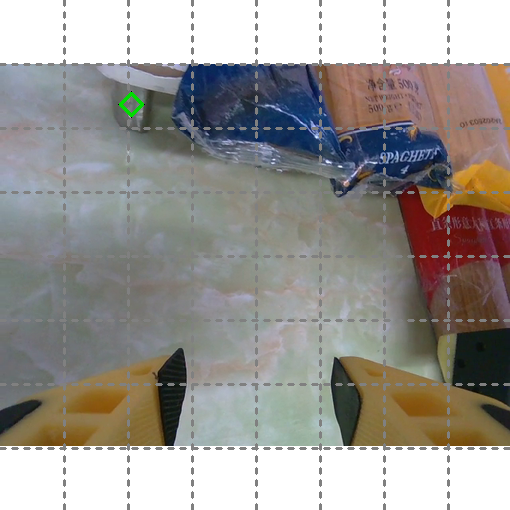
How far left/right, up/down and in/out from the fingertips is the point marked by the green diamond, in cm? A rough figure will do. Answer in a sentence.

8 cm to the left, 6 cm up and 13 cm forward to get there.

